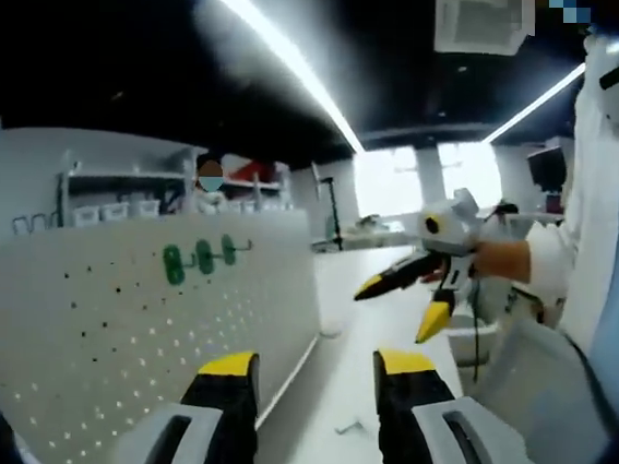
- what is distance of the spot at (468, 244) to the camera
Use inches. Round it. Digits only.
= 10
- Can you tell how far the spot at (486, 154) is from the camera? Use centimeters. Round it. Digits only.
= 421
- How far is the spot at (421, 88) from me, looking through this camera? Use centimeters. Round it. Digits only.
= 277
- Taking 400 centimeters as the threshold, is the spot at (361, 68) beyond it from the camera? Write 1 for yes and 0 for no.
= 0
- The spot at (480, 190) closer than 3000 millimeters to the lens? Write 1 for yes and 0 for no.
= 0
